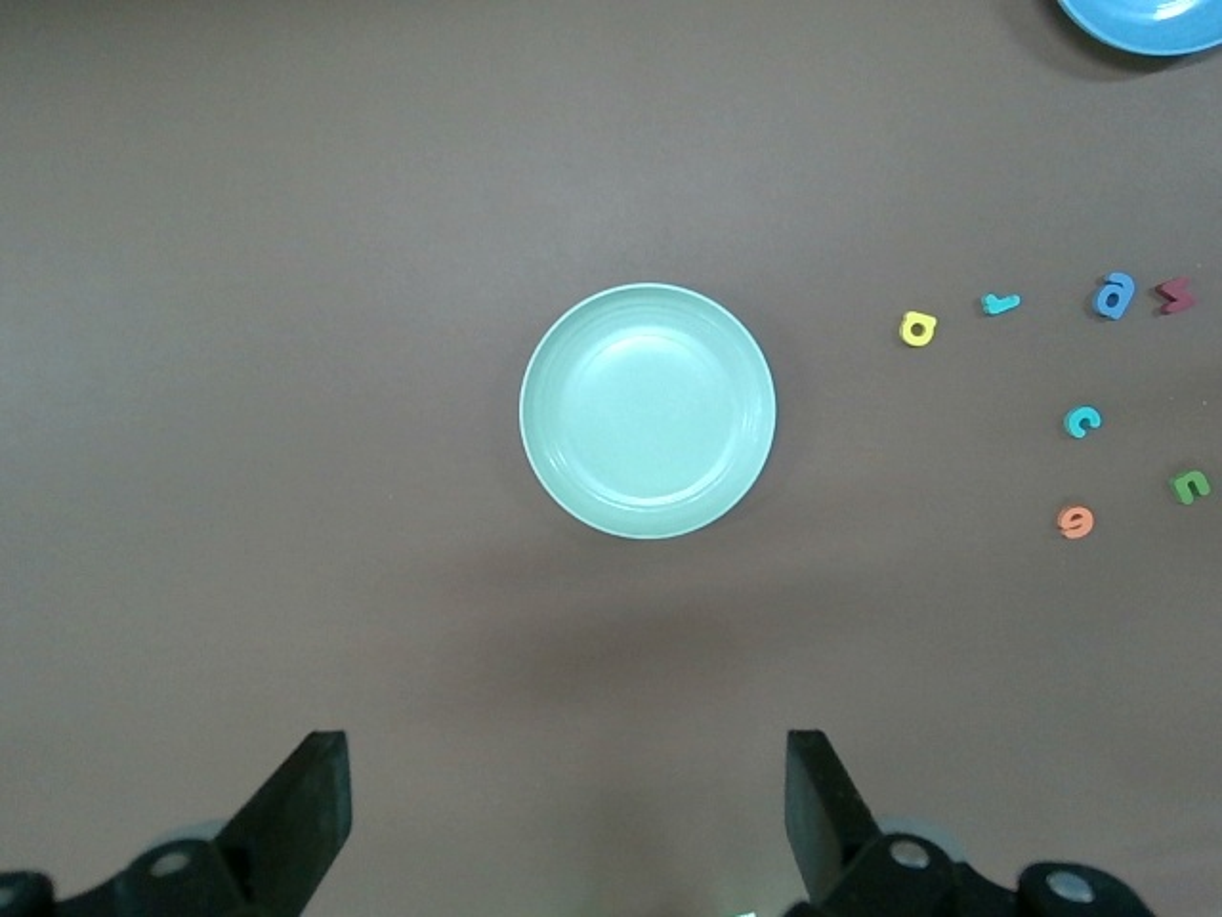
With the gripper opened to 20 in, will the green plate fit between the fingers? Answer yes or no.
yes
